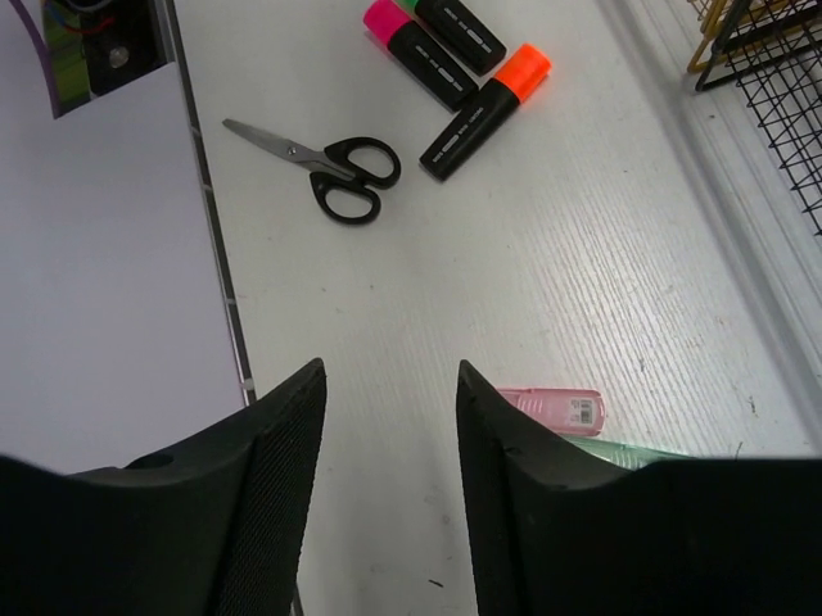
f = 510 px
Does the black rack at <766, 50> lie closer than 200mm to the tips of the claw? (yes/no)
No.
